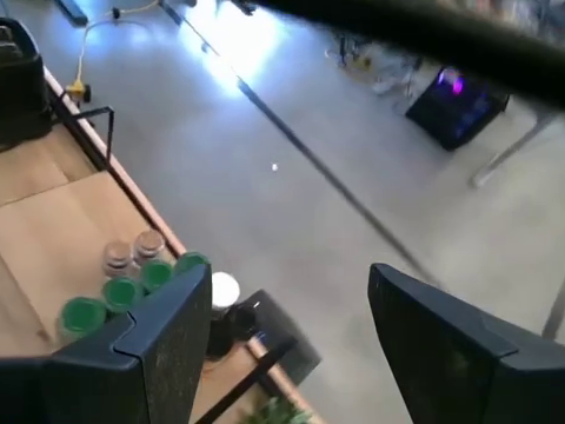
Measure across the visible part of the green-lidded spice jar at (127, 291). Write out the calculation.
Real size ≈ 3.9 cm
Edges: (105, 300), (140, 287)
Size in pixels = √((140 − 105)² + (300 − 287)²) = 37 px
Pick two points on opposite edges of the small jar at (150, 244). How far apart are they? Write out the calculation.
Real size ≈ 4.4 cm
Edges: (135, 253), (163, 238)
Size in pixels = √((163 − 135)² + (253 − 238)²) = 32 px
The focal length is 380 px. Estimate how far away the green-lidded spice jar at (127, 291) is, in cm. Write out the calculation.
Distance = focal length × real size / size in pixels = 380 × 3.9 / 37 = 40.1 cm
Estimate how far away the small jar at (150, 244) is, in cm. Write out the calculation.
Distance = focal length × real size / size in pixels = 380 × 4.4 / 32 = 52.3 cm
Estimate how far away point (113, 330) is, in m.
0.07
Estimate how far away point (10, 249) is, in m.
0.51
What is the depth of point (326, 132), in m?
2.44
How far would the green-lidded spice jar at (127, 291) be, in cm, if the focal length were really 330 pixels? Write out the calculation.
Distance = focal length × real size / size in pixels = 330 × 3.9 / 37 = 34.8 cm
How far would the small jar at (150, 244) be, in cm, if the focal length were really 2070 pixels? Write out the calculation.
Distance = focal length × real size / size in pixels = 2070 × 4.4 / 32 = 284.6 cm
